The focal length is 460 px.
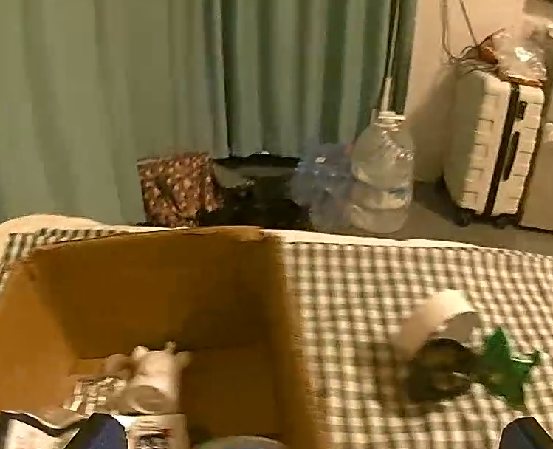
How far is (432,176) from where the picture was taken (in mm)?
2004

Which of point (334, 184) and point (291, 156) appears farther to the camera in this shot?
point (291, 156)

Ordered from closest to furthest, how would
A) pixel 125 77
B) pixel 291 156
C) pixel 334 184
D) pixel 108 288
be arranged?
1. pixel 108 288
2. pixel 125 77
3. pixel 334 184
4. pixel 291 156

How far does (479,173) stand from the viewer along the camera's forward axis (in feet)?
5.21

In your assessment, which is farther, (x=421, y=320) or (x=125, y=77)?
(x=125, y=77)

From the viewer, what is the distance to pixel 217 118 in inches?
77.96

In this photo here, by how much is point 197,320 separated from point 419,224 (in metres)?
1.45

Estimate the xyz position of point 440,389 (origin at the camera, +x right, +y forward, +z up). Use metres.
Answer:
(0.141, 0.355, -0.141)

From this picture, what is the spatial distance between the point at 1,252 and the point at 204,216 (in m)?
1.05

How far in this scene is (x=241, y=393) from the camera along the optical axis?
375mm

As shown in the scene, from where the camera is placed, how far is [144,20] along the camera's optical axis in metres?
1.29

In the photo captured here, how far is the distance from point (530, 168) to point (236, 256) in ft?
5.23

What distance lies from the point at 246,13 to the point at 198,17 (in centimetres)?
20.8

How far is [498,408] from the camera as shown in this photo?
1.180ft

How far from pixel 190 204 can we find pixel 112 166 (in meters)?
0.43

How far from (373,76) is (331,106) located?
0.759ft

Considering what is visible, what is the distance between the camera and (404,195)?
1578mm

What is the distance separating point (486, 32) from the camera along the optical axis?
164.5 cm

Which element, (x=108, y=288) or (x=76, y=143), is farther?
(x=76, y=143)

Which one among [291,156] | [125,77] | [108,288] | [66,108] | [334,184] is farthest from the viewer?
[291,156]

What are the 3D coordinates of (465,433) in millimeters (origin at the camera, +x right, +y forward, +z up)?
(164, 339, -179)

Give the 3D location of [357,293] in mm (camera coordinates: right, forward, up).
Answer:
(89, 488, -75)

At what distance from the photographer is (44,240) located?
1.806ft
